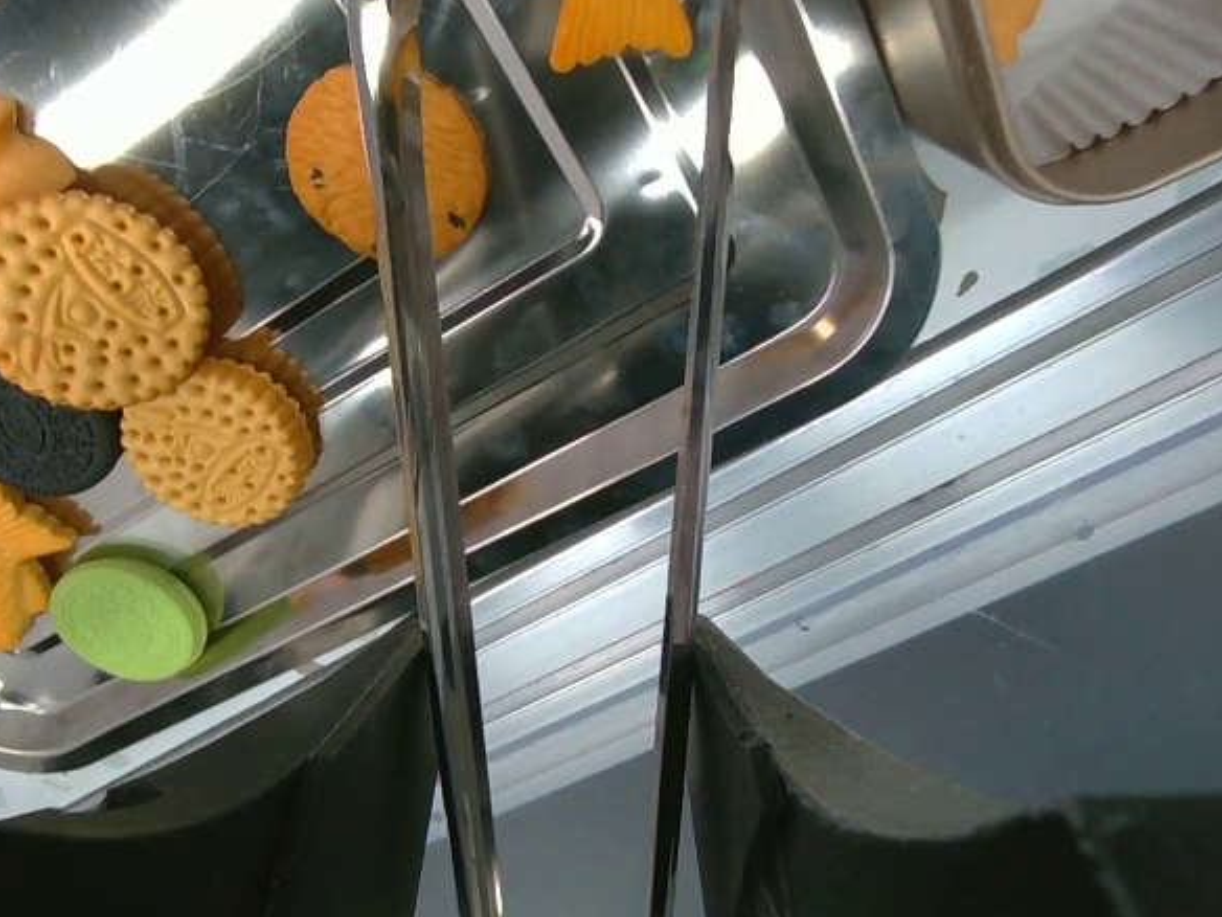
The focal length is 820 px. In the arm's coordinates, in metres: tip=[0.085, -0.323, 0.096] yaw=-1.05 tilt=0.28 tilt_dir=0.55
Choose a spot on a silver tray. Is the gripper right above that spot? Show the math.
Silver tray: at (176, 78)
Where the gripper would land: (574, 414)
Error right in the picture ≈ -0.086 m
Error up in the picture ≈ 0.082 m
Picture right, in the arm's axes = (cos(yaw), sin(yaw)) = (cos(-1.05), sin(-1.05)) = (0.498, -0.867)
Picture up, in the arm's axes = (-sin(yaw), cos(yaw)) = (0.867, 0.498)
Move = error right · picture right + error up · picture up = -0.086 · (0.498, -0.867) + 0.082 · (0.867, 0.498) = (0.028, 0.115) m
Goal = tip + move = (0.085, -0.323) + (0.028, 0.115) = (0.113, -0.208) m
Distance to move = √(0.028² + 0.115²) = 0.118 m
Lined up (within 0.02 m)? 0.118 ≥ 0.02, so no
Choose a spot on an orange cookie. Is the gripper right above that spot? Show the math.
Orange cookie: at (82, 296)
Where the gripper would land: (574, 414)
Error right in the picture ≈ -0.108 m
Error up in the picture ≈ 0.040 m
Picture right, in the arm's axes = (cos(yaw), sin(yaw)) = (cos(-1.05), sin(-1.05)) = (0.498, -0.867)
Picture up, in the arm's axes = (-sin(yaw), cos(yaw)) = (0.867, 0.498)
Move = error right · picture right + error up · picture up = -0.108 · (0.498, -0.867) + 0.040 · (0.867, 0.498) = (-0.019, 0.114) m
Goal = tip + move = (0.085, -0.323) + (-0.019, 0.114) = (0.066, -0.209) m
Distance to move = √((-0.019)² + 0.114²) = 0.116 m
Lined up (within 0.02 m)? 0.116 ≥ 0.02, so no
